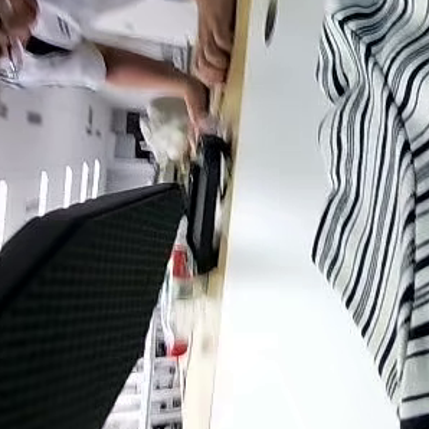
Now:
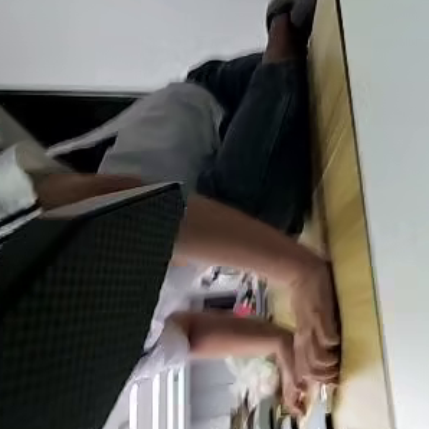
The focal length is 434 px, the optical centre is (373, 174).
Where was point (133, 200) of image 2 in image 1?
on the gripper
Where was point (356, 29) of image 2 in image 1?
out of view
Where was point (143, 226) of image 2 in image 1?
on the gripper
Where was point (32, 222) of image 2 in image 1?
on the gripper
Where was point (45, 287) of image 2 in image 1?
on the gripper
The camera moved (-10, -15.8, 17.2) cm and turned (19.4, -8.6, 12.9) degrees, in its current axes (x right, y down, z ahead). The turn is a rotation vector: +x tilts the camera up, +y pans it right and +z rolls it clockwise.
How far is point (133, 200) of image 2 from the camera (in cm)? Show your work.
Same point in image 1: it moves with the camera, so can't triangulate
Estimated depth ≈ 7.8 cm
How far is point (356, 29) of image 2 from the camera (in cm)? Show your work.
Same point in image 1: out of view, so can't triangulate
Estimated depth ≈ 45.8 cm
